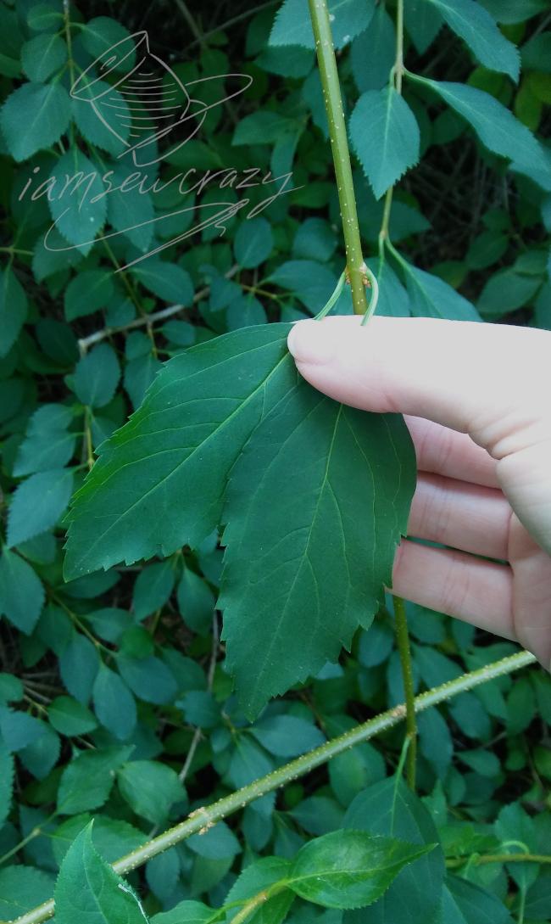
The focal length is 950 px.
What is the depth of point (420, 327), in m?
0.203
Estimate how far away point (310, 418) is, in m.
0.206
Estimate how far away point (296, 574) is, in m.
0.202
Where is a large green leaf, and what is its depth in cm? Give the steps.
Pixel: (310, 538)
Endpoints: (252, 715), (346, 407)
Span in pixels = √((346 - 252)² + (715 - 407)²) = 322 px
Actual span ≈ 6.9 cm
Depth = focal length · actual span / span in pixels = 950 · 6.9 / 322 = 20.4 cm
